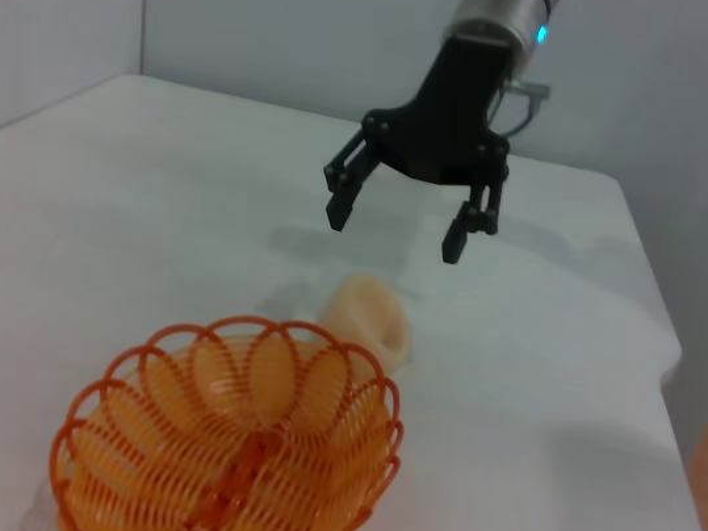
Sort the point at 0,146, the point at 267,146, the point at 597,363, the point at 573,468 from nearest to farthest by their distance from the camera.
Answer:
the point at 573,468, the point at 597,363, the point at 0,146, the point at 267,146

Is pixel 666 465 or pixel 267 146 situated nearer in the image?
pixel 666 465

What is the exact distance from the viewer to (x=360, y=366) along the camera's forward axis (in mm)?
413

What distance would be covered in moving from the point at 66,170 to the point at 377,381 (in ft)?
1.257

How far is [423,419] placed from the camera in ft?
1.461

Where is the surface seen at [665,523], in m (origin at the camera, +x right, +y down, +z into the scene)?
(0.154, 0.128, 0.408)

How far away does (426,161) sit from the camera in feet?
1.517

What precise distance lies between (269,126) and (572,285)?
0.379 meters

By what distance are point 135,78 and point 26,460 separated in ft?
2.114

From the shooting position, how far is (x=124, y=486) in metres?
0.332

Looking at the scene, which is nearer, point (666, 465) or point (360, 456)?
point (360, 456)

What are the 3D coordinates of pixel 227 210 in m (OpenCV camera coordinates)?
(-0.102, -0.044, 0.642)

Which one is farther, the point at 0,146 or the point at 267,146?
the point at 267,146

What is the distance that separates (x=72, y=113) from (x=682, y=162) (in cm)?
63.7

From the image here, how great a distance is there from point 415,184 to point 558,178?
186 millimetres

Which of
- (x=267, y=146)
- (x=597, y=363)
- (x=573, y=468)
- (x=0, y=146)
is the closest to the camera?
(x=573, y=468)

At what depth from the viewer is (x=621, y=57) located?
850 mm

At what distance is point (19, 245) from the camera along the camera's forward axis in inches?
20.94

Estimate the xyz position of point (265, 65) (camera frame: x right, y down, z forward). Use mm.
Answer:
(-100, -229, 909)

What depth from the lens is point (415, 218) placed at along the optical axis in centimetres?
70.1

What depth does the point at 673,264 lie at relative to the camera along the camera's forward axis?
3.057 ft

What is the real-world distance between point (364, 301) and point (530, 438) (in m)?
0.118

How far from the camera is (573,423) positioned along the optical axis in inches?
18.49
